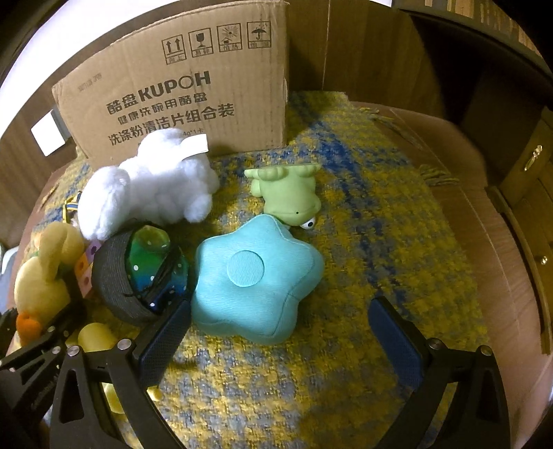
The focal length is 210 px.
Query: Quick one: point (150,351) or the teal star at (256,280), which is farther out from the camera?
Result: The teal star at (256,280).
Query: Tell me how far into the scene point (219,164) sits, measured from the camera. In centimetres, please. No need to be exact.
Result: 19 centimetres.
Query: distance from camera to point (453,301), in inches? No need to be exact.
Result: 5 inches.
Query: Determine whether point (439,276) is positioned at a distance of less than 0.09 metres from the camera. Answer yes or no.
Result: No.
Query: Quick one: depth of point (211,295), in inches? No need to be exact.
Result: 4 inches.
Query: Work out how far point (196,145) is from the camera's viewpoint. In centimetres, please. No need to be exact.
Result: 12 centimetres.
